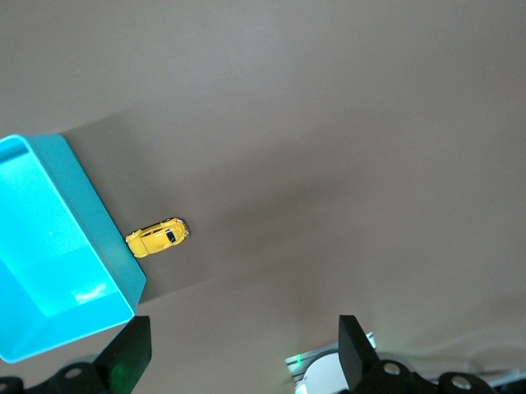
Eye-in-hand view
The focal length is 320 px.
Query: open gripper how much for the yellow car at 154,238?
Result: ~4.6 cm.
